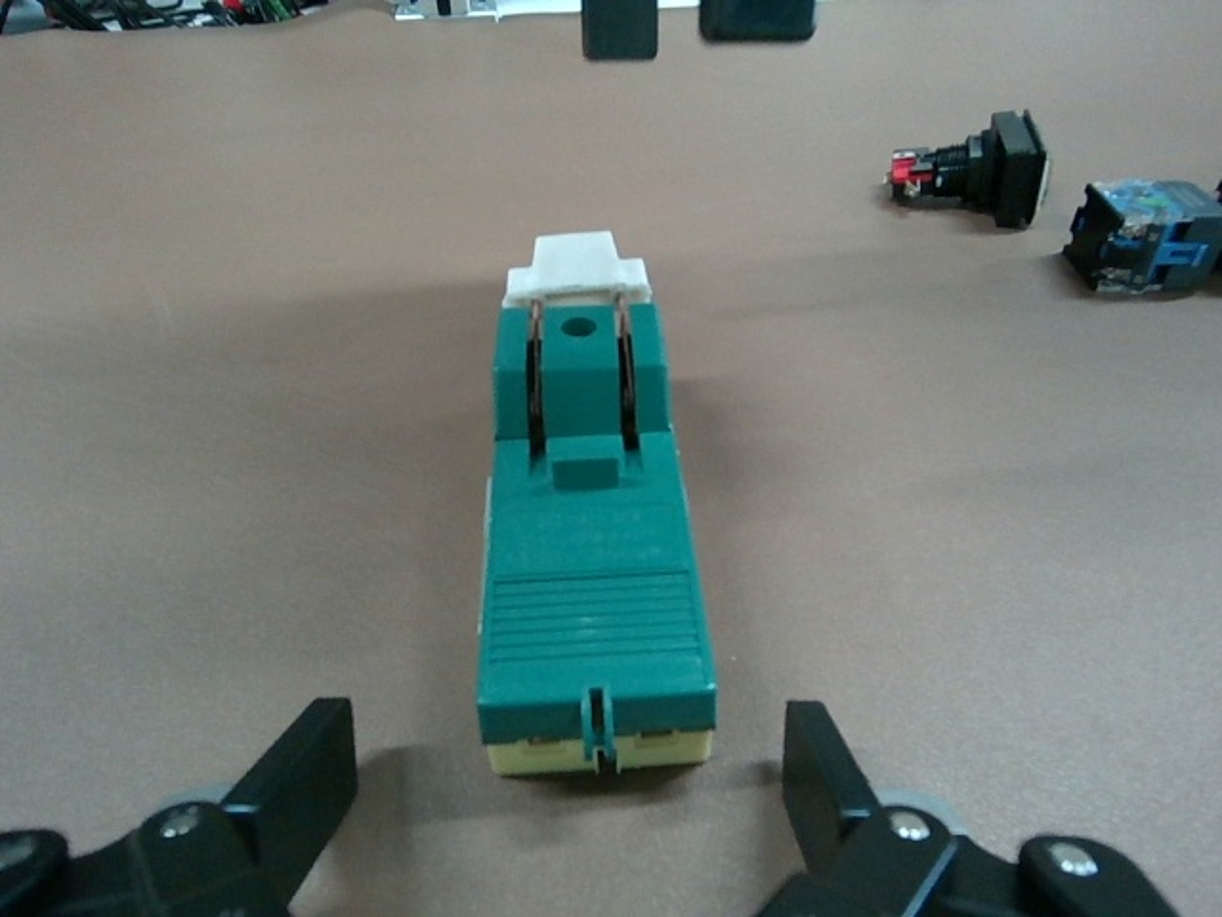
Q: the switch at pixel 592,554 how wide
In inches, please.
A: 1.7in.
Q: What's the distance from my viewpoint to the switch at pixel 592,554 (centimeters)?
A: 15.1cm.
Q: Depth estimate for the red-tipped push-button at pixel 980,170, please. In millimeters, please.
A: 323mm.
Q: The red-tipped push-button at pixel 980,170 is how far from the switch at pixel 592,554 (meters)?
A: 0.280m.
